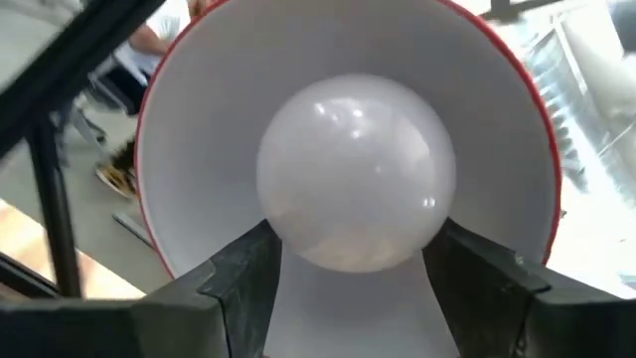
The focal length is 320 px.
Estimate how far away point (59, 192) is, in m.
0.35
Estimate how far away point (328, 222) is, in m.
0.08
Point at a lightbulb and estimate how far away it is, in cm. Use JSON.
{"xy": [356, 178], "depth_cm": 8.1}
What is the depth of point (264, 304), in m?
0.09
